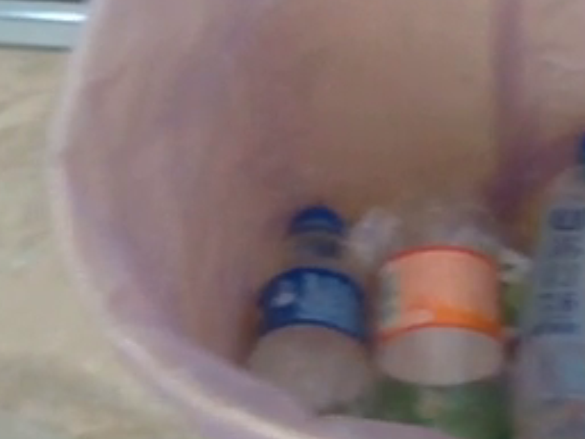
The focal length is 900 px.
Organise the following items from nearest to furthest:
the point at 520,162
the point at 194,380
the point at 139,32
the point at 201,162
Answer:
the point at 194,380
the point at 139,32
the point at 201,162
the point at 520,162

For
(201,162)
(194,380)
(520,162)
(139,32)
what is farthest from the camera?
(520,162)

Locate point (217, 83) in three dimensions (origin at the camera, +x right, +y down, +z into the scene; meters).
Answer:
(-0.027, -0.049, 0.324)

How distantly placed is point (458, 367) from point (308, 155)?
14.4 centimetres

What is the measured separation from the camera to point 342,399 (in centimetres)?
39.9

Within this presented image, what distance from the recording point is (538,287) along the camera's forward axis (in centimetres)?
35.6

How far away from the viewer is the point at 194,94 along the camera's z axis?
0.978 ft

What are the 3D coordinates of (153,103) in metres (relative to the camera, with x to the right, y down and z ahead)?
(-0.040, -0.034, 0.260)

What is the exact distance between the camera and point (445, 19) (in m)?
0.398

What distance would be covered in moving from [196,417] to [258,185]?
9.34 inches

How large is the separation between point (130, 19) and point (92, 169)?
4.9 cm

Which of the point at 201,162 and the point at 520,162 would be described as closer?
the point at 201,162

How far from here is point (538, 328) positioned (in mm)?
340

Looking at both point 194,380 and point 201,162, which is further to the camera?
point 201,162

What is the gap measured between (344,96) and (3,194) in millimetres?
241

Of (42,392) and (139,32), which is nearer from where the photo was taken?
(139,32)

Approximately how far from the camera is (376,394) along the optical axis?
1.324 ft

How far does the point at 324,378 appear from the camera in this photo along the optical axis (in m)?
0.399

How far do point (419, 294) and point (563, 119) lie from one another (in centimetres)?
11.6

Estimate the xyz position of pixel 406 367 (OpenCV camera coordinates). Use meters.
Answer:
(0.050, 0.065, 0.391)

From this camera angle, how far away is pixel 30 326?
51.6 cm

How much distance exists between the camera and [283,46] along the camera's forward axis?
1.288ft

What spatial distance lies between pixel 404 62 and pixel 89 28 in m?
0.222
